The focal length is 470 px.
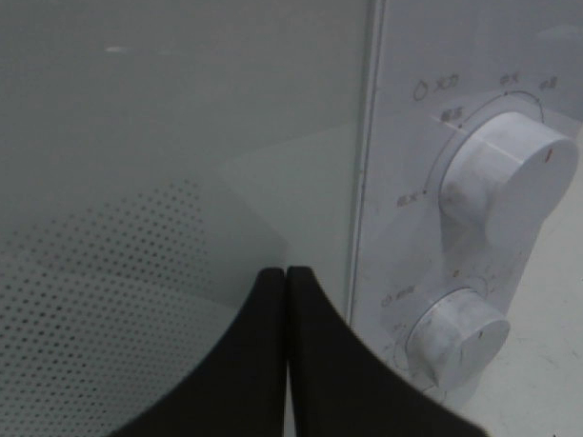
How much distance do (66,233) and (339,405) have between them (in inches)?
2.48

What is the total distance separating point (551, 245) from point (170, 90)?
38.5 centimetres

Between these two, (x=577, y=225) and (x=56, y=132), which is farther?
(x=577, y=225)

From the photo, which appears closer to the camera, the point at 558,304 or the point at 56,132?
the point at 56,132

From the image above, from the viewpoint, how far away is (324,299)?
0.100 metres

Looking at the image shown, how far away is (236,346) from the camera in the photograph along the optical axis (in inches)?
3.31

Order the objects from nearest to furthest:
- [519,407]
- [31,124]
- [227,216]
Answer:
[31,124] → [227,216] → [519,407]

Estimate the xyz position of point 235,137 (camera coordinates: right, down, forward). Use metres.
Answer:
(-0.012, -0.018, 0.102)

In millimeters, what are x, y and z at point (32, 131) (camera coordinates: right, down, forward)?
(-46, -15, 82)

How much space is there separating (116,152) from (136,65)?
1.7 centimetres

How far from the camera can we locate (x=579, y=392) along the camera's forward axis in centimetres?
28.6

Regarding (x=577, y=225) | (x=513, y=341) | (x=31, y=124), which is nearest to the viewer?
(x=31, y=124)

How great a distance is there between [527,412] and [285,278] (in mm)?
235

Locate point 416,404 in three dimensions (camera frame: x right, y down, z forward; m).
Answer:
(0.017, 0.025, 0.066)

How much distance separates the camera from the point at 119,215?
0.098 metres

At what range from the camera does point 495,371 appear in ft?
0.987

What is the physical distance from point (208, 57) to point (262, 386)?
0.199 feet

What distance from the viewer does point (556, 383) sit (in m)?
0.292

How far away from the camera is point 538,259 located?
1.245 feet

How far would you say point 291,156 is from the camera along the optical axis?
11.2 centimetres

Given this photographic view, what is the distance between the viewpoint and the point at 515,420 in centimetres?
27.5
